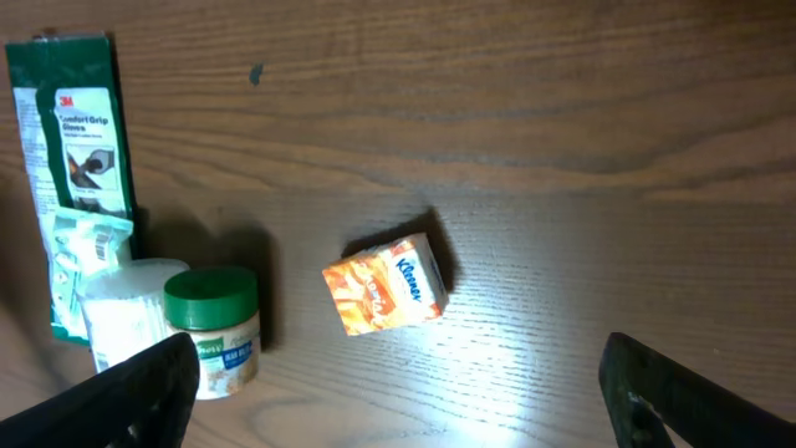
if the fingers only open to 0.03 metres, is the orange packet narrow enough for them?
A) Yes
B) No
B
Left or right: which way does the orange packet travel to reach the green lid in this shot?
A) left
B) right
A
